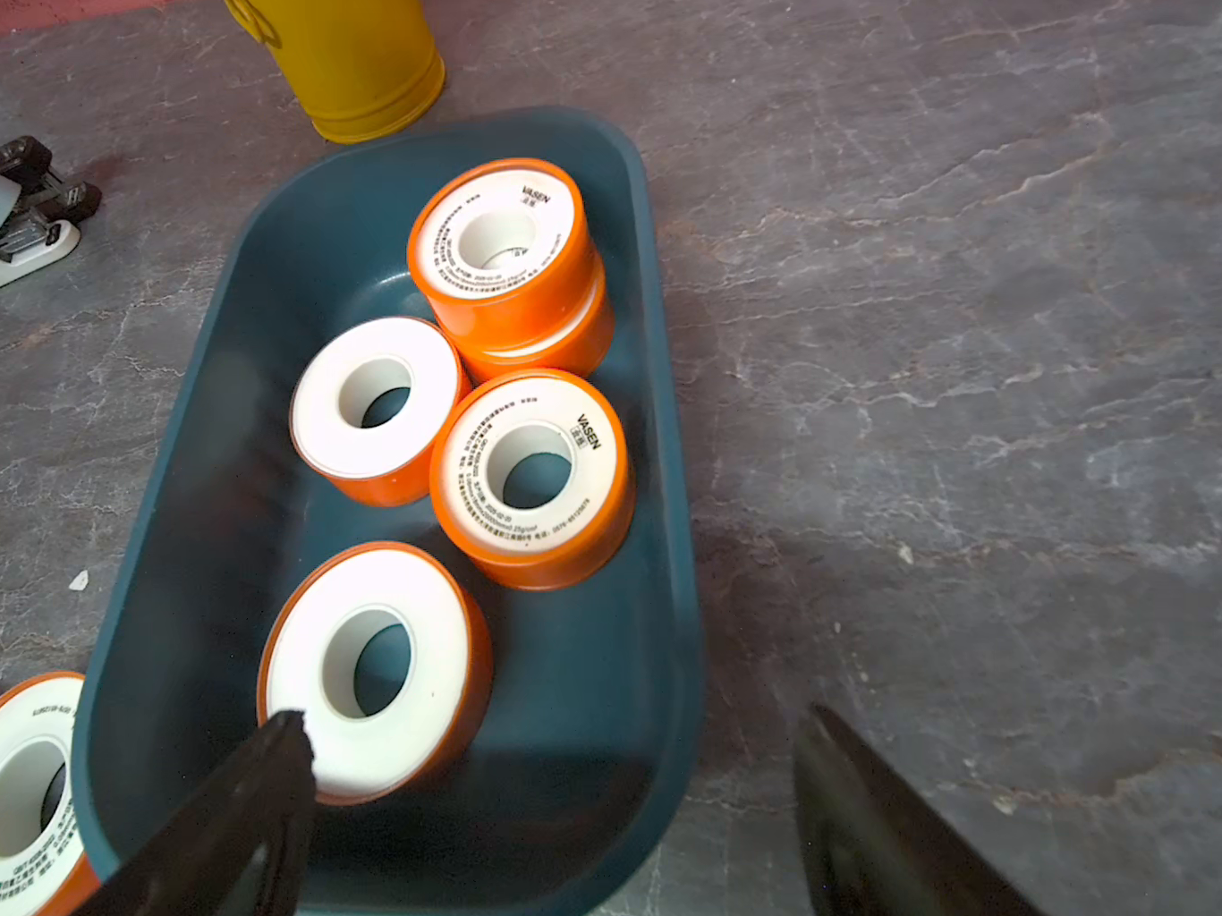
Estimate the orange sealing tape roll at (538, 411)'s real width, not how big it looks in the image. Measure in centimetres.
Looks like 6.8 cm.
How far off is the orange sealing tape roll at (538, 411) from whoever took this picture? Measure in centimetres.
21.9 cm or so.
